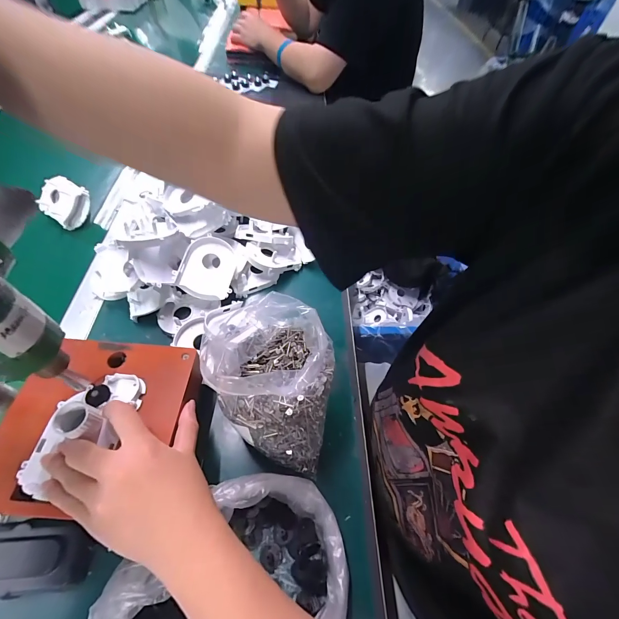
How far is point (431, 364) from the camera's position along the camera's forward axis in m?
0.229

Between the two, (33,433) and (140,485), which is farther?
(33,433)

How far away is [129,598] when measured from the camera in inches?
8.77

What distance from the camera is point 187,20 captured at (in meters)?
1.339

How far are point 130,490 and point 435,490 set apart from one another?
0.232m

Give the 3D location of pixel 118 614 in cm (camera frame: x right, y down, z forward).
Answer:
(-13.7, 21.9, 21.9)

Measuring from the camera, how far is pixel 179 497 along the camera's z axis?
0.222m

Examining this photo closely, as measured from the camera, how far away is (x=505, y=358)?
0.194 metres

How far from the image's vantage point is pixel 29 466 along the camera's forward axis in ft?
0.807

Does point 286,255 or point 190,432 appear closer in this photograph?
point 190,432

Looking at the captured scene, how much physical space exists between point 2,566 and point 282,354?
28.4 centimetres

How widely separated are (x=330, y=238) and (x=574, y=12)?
2.610 meters

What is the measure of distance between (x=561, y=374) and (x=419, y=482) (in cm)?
16.3

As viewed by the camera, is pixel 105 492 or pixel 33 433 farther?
pixel 33 433

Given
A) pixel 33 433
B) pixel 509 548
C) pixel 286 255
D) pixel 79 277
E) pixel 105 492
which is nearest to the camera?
pixel 509 548

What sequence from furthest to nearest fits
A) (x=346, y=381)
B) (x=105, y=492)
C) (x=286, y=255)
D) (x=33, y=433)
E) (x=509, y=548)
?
(x=286, y=255)
(x=346, y=381)
(x=33, y=433)
(x=105, y=492)
(x=509, y=548)

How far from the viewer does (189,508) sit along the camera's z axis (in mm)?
221

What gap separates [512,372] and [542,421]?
1.18 inches

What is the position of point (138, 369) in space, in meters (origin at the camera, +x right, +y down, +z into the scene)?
(-0.169, 0.060, 0.301)

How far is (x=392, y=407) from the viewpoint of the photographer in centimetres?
28.8

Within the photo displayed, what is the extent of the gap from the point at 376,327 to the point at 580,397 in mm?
452

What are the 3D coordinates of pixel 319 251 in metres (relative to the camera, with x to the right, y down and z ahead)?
(0.008, -0.047, 0.245)

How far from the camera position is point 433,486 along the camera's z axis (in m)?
0.253
